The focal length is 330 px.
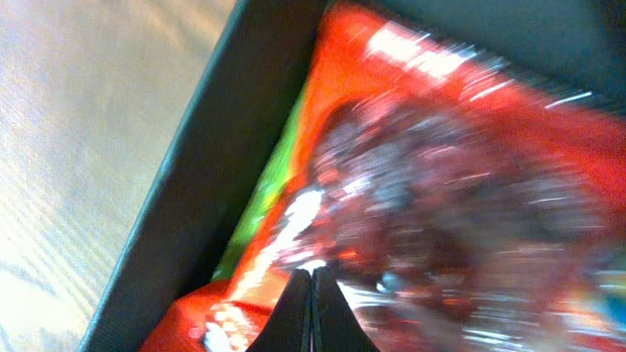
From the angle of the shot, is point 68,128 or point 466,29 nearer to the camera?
point 466,29

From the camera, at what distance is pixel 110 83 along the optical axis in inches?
7.58

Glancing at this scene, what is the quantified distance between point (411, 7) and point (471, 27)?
0.086 feet

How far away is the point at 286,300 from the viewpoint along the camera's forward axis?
7.3cm

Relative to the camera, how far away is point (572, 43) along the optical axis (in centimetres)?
12.4

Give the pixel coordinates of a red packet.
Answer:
[441,196]

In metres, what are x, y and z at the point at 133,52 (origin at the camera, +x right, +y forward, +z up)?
(-0.105, 0.187, 0.072)

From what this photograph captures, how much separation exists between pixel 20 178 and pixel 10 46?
0.090 meters

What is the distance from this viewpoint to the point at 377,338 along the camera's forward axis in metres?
0.113

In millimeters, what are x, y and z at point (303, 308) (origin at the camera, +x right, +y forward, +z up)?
(-2, 70, -28)

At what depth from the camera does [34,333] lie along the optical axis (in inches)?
8.65

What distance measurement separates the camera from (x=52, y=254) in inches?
8.34

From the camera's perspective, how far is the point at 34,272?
21.8cm

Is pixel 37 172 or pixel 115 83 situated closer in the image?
pixel 115 83

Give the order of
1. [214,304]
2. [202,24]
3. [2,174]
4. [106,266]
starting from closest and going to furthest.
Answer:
1. [214,304]
2. [202,24]
3. [106,266]
4. [2,174]

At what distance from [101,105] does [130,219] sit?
72 millimetres

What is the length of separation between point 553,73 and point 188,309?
0.556 feet

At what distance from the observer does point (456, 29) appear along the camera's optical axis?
136 millimetres
